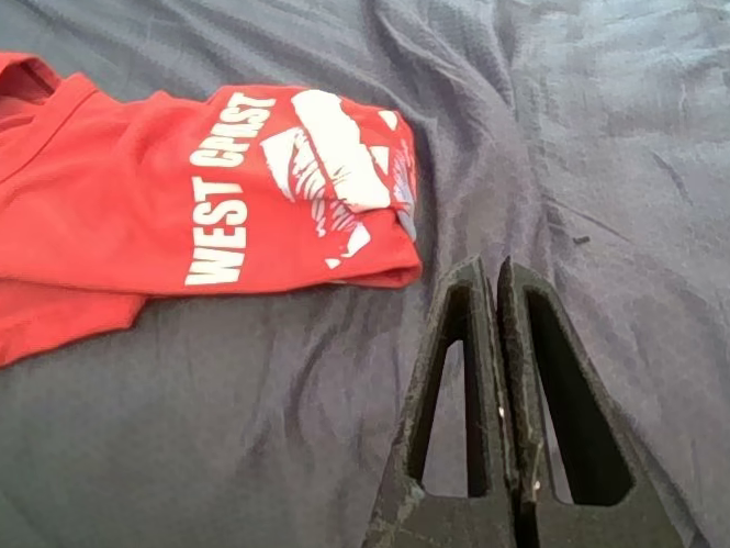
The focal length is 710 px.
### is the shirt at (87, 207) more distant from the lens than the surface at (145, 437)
yes

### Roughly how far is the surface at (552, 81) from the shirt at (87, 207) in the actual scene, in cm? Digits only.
30.5

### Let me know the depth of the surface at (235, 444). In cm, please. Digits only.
30.3

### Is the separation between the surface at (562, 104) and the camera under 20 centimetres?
no

